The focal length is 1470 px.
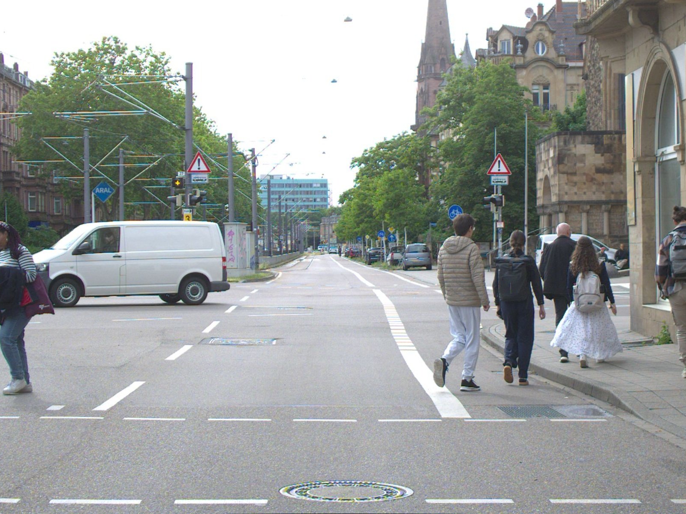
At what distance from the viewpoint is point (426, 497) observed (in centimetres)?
847

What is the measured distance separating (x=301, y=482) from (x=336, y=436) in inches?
90.3

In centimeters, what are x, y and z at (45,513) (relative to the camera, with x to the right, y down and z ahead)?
(-161, 138, 793)

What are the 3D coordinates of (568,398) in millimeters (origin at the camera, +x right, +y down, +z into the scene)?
(2218, 1379, 14445)

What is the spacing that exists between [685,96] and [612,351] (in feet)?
16.5

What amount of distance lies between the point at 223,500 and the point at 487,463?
88.4 inches

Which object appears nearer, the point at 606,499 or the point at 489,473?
the point at 606,499

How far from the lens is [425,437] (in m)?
11.3

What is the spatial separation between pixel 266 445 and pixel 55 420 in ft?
7.06

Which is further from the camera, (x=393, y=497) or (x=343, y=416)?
(x=343, y=416)

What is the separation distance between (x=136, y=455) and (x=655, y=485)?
354 centimetres

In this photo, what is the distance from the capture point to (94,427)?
38.2 feet

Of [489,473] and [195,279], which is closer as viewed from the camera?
[489,473]

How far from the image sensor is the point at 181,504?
8.16 m

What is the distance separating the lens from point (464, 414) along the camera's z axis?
42.2ft

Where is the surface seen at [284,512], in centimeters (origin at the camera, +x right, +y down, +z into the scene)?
(-32, 138, 798)

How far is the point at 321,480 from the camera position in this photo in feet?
30.2

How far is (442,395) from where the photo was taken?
1456cm

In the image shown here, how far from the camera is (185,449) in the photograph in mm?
10498

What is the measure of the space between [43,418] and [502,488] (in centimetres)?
482

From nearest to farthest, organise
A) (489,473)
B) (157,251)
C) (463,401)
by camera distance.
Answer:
(489,473) → (463,401) → (157,251)

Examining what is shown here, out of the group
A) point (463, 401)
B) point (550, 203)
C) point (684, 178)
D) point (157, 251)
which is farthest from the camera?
point (550, 203)

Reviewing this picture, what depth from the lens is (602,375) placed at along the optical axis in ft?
52.8
